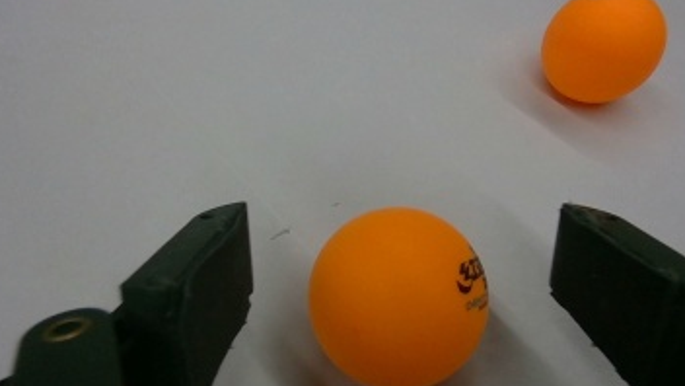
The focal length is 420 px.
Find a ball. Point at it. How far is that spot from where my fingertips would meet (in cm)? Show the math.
Where the fingertips would meet: at (400, 227), depth ≈ 11.2 cm
Ball: at (397, 295), depth ≈ 8.1 cm
Forward = object depth − fingertip depth = 8.1 − 11.2 = -3.1 cm
Right of the fingertips ≈ -0.3 cm
Down from the fingertips ≈ 1.1 cm
Total distance = √(forward² + right² + down²) = √((-3.1)² + (-0.3)² + 1.1²) = 3.3 cm
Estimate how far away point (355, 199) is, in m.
0.14
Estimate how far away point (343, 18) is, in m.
0.19
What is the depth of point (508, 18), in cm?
19.6
